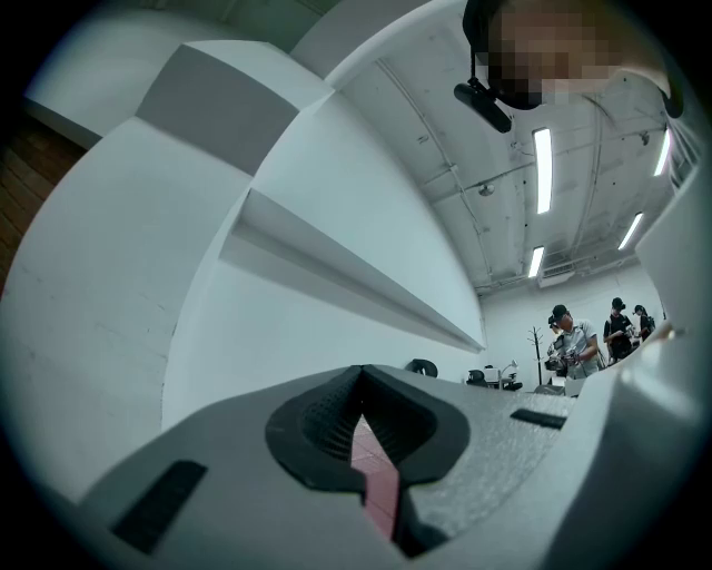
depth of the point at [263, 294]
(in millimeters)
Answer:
About 479 millimeters from the camera.
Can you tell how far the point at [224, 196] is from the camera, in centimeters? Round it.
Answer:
Estimated at 28 centimeters.
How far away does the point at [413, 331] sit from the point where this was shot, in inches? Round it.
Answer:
Around 45 inches.
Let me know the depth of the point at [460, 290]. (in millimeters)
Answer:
Around 2142 millimeters.
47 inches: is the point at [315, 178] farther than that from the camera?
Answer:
Nope
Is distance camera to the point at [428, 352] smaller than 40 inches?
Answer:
Nope
